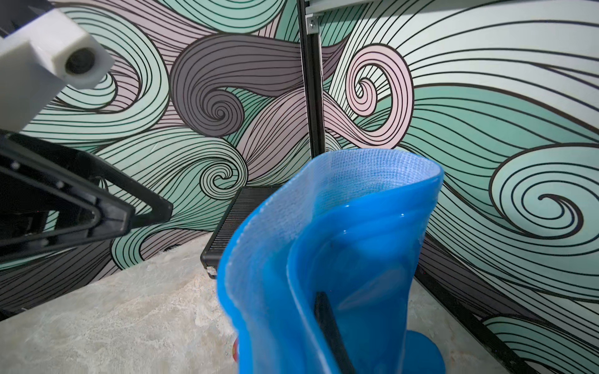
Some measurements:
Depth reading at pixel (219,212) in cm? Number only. 54.3
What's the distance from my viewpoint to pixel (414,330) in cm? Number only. 29.3
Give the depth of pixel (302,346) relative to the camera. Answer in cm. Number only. 6.7
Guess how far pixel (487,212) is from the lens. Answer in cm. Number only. 26.5
